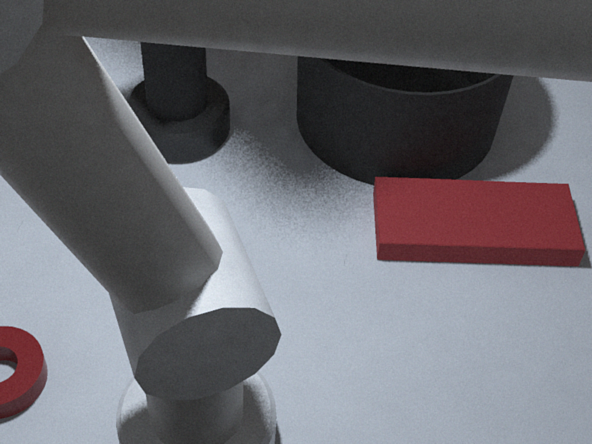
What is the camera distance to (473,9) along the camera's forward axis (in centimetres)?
37.7

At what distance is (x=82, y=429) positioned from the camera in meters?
0.669

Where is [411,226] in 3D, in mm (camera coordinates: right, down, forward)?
(98, 4, 779)

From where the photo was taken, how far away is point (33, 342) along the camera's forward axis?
693 millimetres

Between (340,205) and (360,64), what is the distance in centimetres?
19.4

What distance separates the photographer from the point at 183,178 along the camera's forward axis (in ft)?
2.748

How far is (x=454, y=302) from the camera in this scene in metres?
0.757

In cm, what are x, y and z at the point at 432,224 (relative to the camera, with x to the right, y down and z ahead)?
(11.5, 0.2, 78.2)

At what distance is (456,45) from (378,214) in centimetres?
40.6

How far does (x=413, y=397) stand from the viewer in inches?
27.42

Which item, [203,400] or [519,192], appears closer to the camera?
[203,400]

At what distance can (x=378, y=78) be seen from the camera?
934 millimetres

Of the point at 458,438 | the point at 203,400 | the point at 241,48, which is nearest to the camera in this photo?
the point at 241,48

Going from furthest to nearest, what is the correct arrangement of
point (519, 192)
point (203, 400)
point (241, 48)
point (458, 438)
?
point (519, 192) > point (458, 438) > point (203, 400) > point (241, 48)

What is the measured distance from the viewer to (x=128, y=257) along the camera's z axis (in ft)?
1.476

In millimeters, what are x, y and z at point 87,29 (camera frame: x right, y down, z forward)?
(-78, -72, 345)

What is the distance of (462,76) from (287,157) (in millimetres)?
214

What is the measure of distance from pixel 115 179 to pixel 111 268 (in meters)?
0.062

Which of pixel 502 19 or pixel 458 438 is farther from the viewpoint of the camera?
pixel 458 438

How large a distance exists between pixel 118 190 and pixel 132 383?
27.3 cm

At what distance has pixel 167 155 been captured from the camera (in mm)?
840

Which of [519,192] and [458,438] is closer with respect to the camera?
[458,438]

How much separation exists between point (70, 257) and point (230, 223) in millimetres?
271
